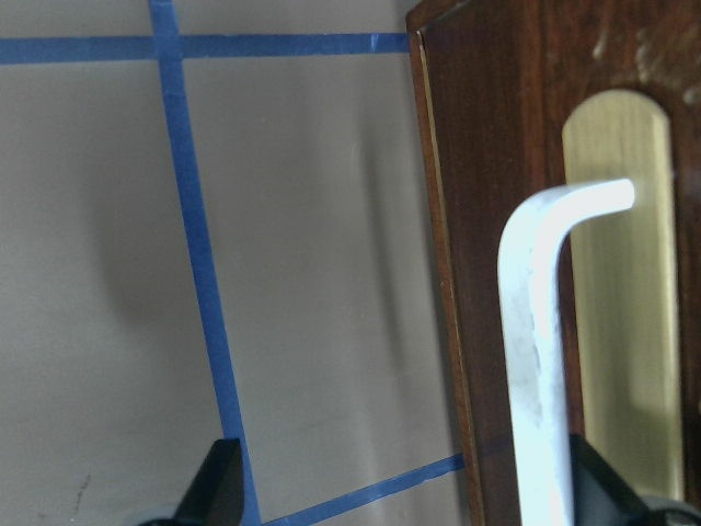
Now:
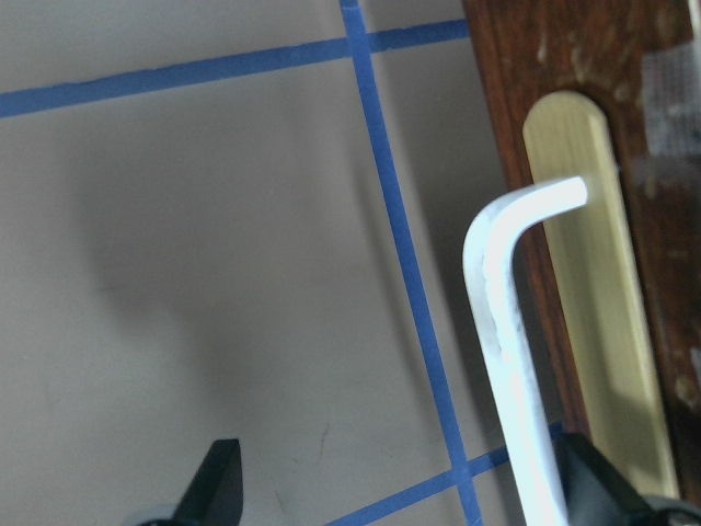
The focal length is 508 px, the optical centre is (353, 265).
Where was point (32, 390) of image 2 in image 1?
out of view
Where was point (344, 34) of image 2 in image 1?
[150, 32]
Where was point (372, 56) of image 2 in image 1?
[186, 62]
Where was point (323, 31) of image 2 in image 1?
[123, 25]
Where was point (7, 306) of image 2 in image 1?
out of view
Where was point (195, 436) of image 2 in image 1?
out of view
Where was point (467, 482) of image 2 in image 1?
out of view
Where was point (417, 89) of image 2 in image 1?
[238, 106]
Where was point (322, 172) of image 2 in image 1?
[106, 188]
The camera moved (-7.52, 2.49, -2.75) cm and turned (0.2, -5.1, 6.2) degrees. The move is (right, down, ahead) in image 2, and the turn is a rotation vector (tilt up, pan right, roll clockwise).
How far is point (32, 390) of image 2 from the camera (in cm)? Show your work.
Match in image 1: out of view, so can't triangulate
Estimated depth ≈ 22.5 cm
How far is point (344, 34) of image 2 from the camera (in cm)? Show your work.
Match in image 1: (150, 32)
Lens distortion: small
With the camera's turn undone = (150, 32) rotated by (-0.2, 5.1, -6.2) degrees = (178, 62)
Parallax in x = 178 - 344 = -166 px
Pixels from centre = 178 - 353 = -175 px
Depth = (focal length × move right - pixels from centre × move ahead) / parallax = (508 × (-7.52) - (-175) × (-2.75)) / (-166) = (-3820.16 - 481.25) / (-166) = -4301.41 / (-166) = 25.9 cm
